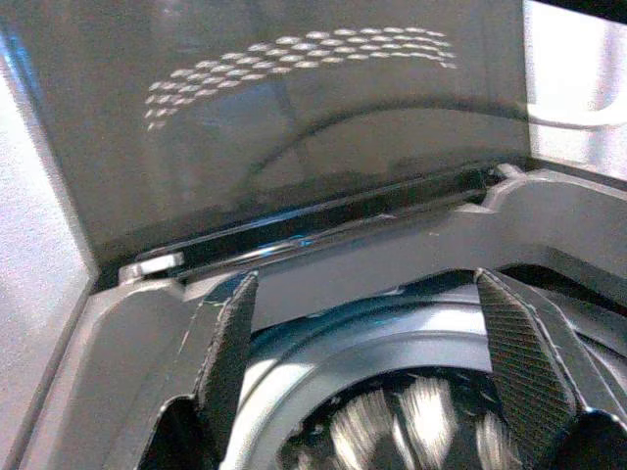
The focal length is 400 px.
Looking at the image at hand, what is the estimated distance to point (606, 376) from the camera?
6.8 cm

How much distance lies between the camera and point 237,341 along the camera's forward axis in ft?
0.294

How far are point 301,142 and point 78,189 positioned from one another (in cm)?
17.5

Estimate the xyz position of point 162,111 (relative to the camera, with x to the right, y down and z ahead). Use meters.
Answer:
(-0.115, -0.091, 0.296)

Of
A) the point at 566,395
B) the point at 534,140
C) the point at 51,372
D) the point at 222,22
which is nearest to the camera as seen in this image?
the point at 566,395

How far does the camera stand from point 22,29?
26.1 cm

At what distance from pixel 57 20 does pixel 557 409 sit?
338 millimetres

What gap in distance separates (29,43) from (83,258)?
153 millimetres

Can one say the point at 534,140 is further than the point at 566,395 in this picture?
Yes

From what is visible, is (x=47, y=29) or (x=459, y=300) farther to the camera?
(x=459, y=300)

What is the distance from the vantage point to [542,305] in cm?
8.4

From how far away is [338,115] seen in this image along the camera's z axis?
1.124ft

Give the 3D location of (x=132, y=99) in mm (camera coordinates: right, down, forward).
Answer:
(-133, -97, 288)

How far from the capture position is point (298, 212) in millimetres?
339

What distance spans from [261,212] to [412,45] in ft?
0.640

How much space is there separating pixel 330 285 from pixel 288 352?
12.8 cm

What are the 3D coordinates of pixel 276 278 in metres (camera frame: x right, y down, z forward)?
(-0.032, 0.036, 0.320)

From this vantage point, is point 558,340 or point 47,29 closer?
point 558,340

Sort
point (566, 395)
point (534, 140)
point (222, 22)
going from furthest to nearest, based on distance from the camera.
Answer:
point (534, 140) > point (222, 22) > point (566, 395)

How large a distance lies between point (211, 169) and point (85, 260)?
0.397 feet

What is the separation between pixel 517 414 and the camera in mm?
84

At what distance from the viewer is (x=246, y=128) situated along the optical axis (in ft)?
1.048

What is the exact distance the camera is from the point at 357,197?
346mm
